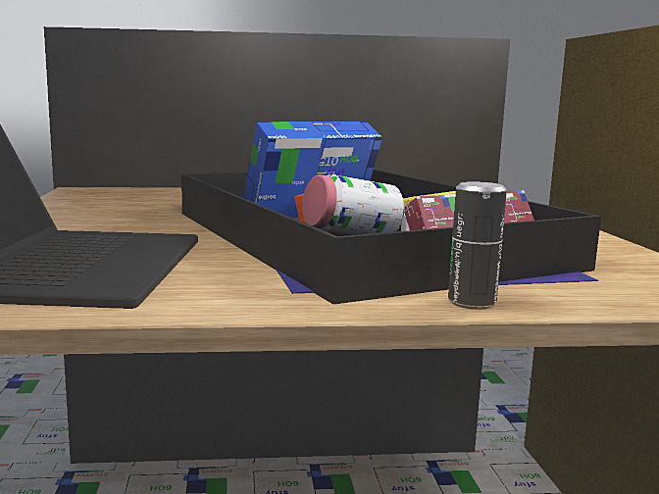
The straight-line distance between the jar at <352, 205> and the point at <461, 227> is 17.9 cm.
The actual distance between the point at <505, 276> and the can at <477, 244> is close to 15.1 cm.
Looking at the can at <477, 244> and the box at <305, 158>, what sits nearer the lens is the can.
Of the two, the point at <89, 183> and the jar at <352, 205>, the one nearest the camera is the jar at <352, 205>.
Between the point at <238, 157> and the point at <461, 227>, the lens is nearest to the point at <461, 227>.
The range offset of the point at <549, 467> beyond the point at <374, 236> is 100.4 cm.
The direct distance between the box at <305, 158> and the point at <89, 183> works out to 70.7 cm.
The distance of the point at <549, 467> from the point at <374, 236> is about 126.4 cm.
